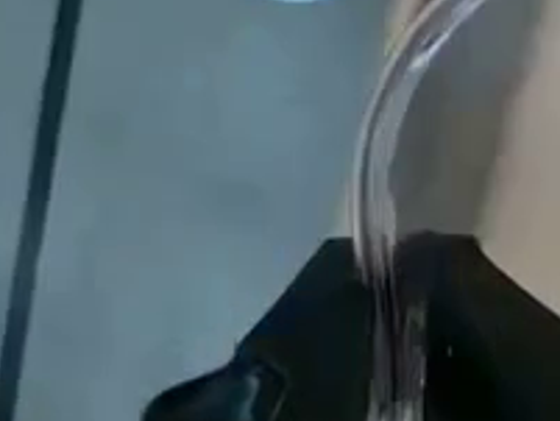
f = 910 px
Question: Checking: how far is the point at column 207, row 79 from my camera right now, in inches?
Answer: 55.6 in

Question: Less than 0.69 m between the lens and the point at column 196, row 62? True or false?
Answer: False

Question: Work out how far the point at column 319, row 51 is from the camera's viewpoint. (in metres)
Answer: 1.264 m

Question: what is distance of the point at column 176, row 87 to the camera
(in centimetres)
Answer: 146.4 cm

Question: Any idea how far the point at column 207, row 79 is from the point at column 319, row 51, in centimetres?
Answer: 22.6 cm

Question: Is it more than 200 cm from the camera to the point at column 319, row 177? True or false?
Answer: False

